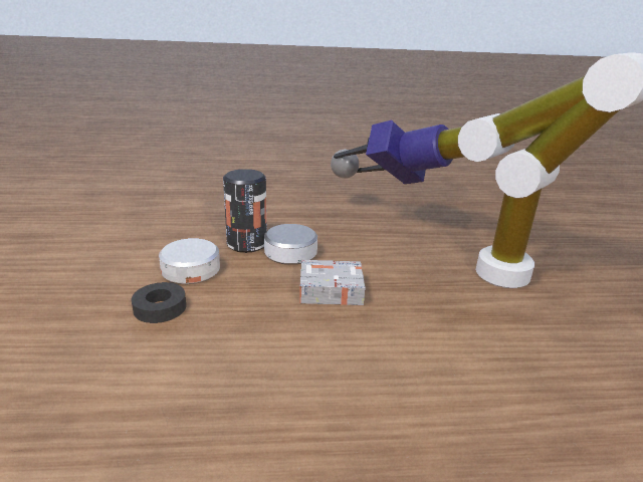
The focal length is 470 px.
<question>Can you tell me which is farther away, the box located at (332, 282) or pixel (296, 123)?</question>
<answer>Pixel (296, 123)</answer>
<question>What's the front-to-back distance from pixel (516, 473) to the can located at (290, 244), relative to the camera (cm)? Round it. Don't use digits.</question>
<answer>Thirty centimetres</answer>
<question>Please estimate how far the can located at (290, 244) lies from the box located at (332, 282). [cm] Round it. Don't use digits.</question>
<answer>Eleven centimetres</answer>
